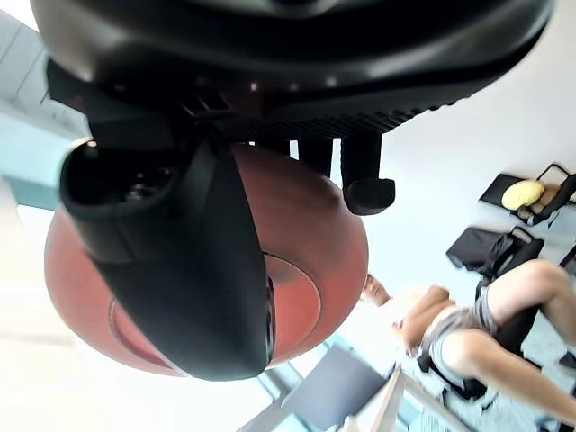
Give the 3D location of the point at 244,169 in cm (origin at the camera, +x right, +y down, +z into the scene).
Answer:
(-1.6, -1.6, 9.1)

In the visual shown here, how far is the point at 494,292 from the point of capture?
1052 mm

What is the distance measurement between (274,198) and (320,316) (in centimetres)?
5.6

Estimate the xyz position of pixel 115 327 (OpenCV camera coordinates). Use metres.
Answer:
(-0.062, 0.038, 0.096)

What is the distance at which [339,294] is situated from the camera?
0.114m

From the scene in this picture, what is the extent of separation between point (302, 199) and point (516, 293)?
1221 mm

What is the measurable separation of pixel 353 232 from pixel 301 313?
3.9 centimetres

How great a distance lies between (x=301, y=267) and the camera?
100mm

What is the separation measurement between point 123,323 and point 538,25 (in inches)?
5.16

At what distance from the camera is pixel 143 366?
10.8 centimetres

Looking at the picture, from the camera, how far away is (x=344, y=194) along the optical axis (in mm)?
108

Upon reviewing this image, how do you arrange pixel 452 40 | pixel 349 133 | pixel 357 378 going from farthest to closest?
pixel 357 378 > pixel 349 133 > pixel 452 40

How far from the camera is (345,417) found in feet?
3.223

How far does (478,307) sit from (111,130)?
4.504 ft

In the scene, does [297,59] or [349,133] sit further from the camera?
[349,133]

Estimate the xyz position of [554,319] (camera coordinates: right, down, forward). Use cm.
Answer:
(91.4, 34.9, 93.9)

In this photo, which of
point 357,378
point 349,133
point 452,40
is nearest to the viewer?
point 452,40

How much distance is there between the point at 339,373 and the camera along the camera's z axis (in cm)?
95.9

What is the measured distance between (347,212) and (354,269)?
0.96 inches

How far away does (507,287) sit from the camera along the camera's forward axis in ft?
3.319

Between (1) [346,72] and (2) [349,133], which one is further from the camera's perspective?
(2) [349,133]

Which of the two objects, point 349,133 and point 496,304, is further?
point 496,304

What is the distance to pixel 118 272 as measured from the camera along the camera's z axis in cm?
4.5
